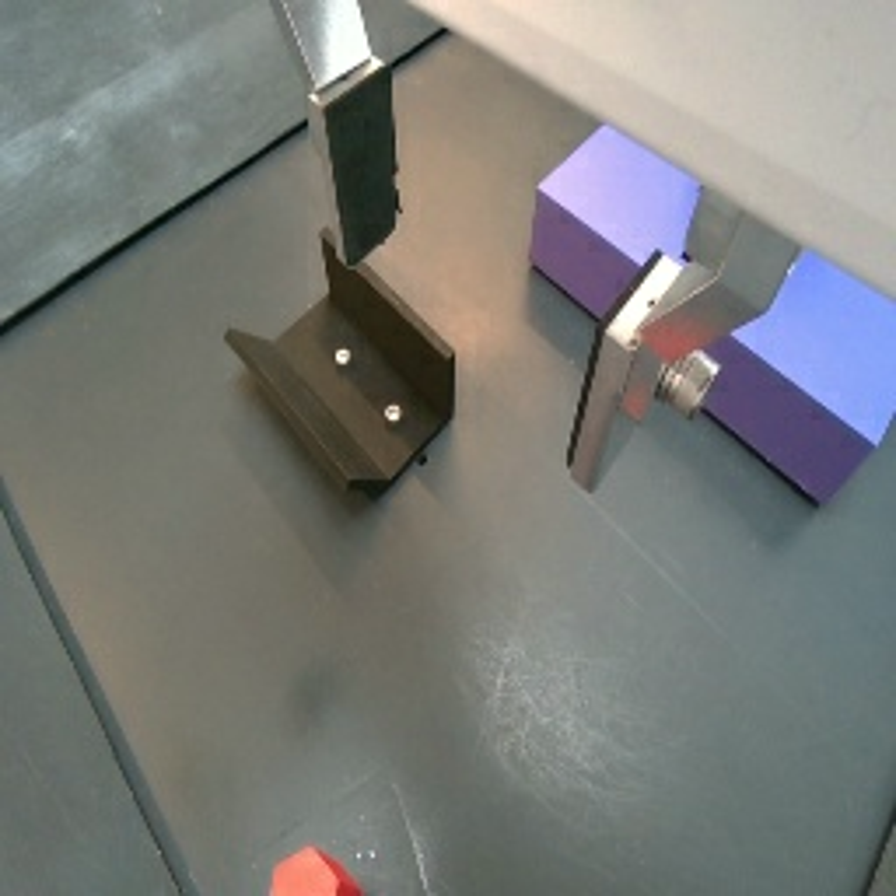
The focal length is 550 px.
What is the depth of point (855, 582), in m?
0.309
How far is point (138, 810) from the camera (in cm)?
25.3
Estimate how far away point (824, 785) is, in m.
0.266
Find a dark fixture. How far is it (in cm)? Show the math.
Position in the image: (344, 383)
Edge pixels: (298, 321), (424, 447)
Size in pixels = sqrt((424 - 298)**2 + (447 - 321)**2) = 178 px
True size ~ 11.9 cm
Depth = focal length * true size / size in pixels = 550 * 11.9 / 178 = 36.8 cm
